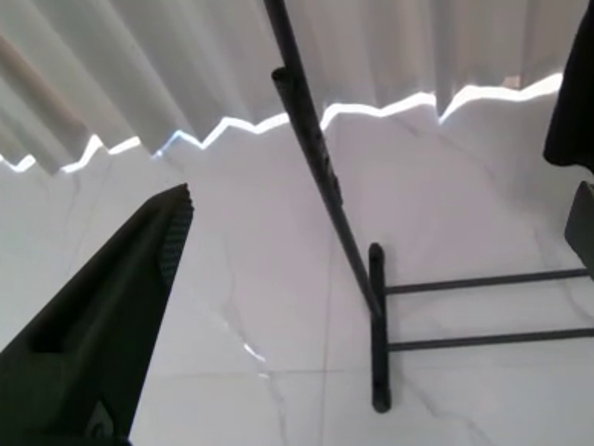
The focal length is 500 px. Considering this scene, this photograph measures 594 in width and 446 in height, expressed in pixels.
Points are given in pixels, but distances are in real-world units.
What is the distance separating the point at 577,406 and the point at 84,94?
59.95 inches

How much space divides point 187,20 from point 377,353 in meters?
0.962

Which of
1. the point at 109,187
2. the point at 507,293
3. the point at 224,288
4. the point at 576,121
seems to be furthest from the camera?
the point at 109,187

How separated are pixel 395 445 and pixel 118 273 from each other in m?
0.971

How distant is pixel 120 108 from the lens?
4.969ft

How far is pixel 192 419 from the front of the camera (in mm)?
1141

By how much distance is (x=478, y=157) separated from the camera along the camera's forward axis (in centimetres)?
132.2

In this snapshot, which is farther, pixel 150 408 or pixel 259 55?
pixel 259 55

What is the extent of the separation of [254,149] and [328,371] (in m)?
0.735

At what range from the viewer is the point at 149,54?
1.372 m

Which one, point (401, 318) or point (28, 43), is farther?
point (28, 43)

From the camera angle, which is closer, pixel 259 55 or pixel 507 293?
pixel 507 293

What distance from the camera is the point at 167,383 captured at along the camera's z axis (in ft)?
3.953

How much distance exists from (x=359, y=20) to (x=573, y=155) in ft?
2.347

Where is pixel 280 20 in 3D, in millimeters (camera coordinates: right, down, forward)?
(-17, -218, 536)

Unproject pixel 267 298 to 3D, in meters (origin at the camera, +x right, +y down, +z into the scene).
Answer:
(-0.072, 0.188, 1.264)

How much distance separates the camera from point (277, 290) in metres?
1.267

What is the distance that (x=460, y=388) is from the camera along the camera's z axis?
1.023 metres

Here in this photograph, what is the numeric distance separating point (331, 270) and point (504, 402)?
498 mm

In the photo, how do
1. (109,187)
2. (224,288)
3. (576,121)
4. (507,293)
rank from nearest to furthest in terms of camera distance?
1. (576,121)
2. (507,293)
3. (224,288)
4. (109,187)

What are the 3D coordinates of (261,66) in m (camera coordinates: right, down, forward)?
(-0.100, -0.444, 1.420)

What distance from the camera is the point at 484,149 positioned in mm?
1332

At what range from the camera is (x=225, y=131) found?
5.313ft
